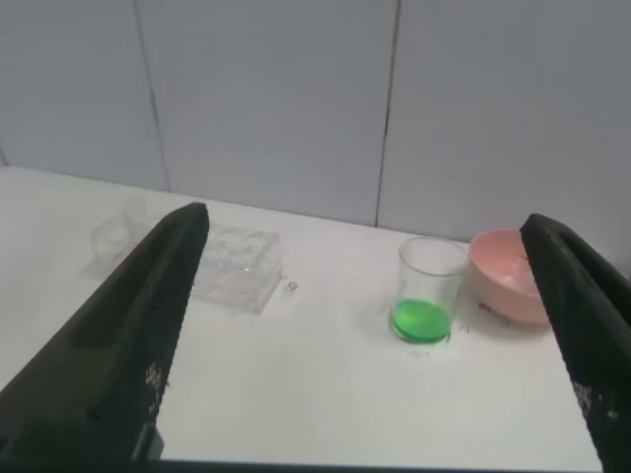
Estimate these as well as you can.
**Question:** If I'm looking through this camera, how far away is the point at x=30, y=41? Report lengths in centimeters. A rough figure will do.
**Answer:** Its depth is about 74 centimeters.

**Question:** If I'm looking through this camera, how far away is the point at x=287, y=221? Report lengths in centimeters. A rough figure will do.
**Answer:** Its depth is about 74 centimeters.

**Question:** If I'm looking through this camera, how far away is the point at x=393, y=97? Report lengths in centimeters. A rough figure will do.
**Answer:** Its depth is about 61 centimeters.

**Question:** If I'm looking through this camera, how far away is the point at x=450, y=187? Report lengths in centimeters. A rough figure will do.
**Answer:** Its depth is about 65 centimeters.

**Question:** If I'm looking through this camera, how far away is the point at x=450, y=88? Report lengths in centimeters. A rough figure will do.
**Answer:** Its depth is about 58 centimeters.

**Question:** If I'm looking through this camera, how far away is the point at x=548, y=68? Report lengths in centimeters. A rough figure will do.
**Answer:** Its depth is about 53 centimeters.

